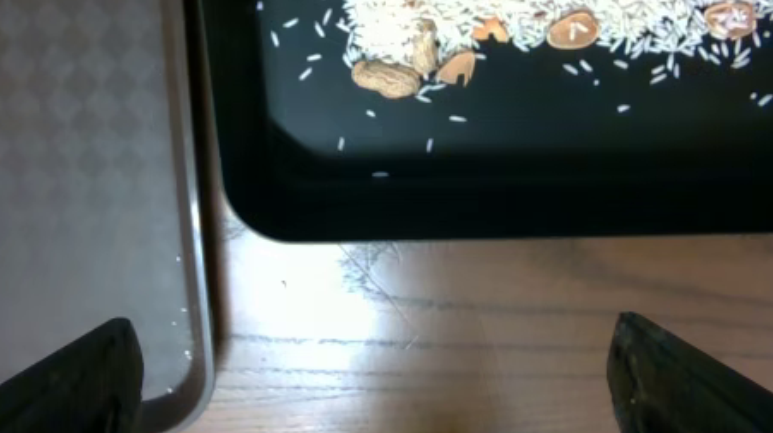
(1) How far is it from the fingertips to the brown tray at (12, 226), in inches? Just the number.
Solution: 9.1
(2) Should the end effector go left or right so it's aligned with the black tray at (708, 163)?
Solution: right
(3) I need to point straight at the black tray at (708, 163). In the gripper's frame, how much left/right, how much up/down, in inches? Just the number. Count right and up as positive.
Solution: [5.7, -1.0]
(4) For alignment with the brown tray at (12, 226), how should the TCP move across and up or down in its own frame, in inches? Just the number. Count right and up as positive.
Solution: [-6.5, -2.5]
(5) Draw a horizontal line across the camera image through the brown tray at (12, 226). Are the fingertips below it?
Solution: yes
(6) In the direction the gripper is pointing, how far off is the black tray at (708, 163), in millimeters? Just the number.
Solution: 141
